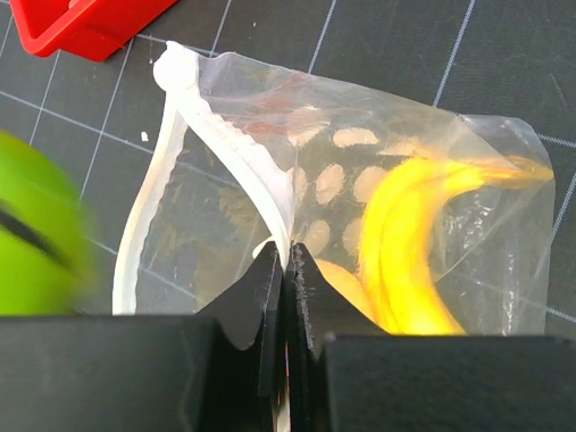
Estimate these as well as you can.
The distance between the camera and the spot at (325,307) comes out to 0.090 meters.
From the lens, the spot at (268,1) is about 0.391 meters away.
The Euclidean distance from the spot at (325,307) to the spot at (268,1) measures 0.368 meters.
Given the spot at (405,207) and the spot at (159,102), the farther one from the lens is the spot at (159,102).
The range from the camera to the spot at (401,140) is 0.328 meters.
